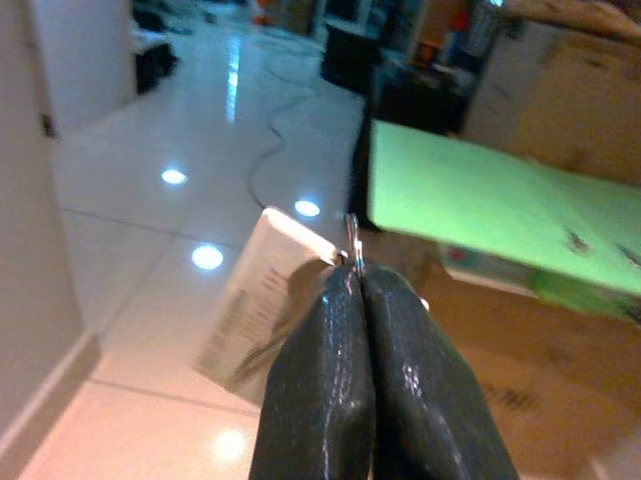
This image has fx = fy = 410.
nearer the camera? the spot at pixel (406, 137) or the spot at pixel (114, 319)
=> The spot at pixel (406, 137)
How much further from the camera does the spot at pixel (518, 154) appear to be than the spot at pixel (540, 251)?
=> 14.1 inches
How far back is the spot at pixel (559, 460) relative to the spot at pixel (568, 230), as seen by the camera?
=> 9.1 inches
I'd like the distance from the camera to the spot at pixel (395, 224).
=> 19.8 inches
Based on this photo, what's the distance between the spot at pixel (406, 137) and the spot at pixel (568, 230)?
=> 13.9 inches
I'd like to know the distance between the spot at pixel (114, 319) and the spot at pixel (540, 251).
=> 35.7 inches
